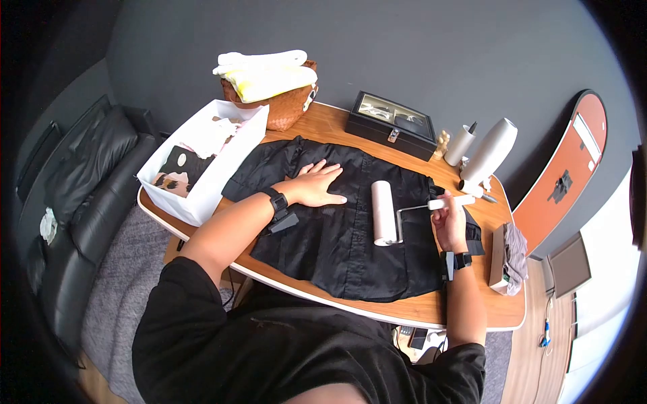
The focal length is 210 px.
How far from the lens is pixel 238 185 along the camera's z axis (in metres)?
0.475

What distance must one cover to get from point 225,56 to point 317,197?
1.619 feet

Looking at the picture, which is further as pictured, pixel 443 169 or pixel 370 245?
pixel 443 169

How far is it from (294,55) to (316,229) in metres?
0.498

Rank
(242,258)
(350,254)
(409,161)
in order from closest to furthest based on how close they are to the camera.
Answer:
1. (242,258)
2. (350,254)
3. (409,161)

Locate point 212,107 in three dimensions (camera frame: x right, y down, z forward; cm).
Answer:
(-37.4, -28.4, 53.5)

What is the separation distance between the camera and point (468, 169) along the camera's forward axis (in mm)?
644

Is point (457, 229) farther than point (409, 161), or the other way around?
point (409, 161)

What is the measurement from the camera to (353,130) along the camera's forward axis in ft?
2.289

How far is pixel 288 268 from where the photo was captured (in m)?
0.393

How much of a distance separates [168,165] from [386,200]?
21.93 inches

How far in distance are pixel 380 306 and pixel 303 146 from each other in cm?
46.2

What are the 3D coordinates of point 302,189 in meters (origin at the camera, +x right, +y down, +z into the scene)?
(-0.059, -0.016, 0.447)

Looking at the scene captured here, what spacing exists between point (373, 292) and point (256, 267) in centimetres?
24.4

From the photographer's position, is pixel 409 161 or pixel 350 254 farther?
pixel 409 161

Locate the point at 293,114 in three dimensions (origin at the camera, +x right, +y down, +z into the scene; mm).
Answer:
(-123, -277, 645)

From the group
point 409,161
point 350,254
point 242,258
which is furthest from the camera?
point 409,161

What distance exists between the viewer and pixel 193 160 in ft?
1.419

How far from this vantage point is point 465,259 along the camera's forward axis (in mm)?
372

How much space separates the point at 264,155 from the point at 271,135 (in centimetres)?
13.0

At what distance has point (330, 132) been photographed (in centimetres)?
68.5

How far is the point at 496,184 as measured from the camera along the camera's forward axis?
727mm

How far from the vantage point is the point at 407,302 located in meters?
0.387
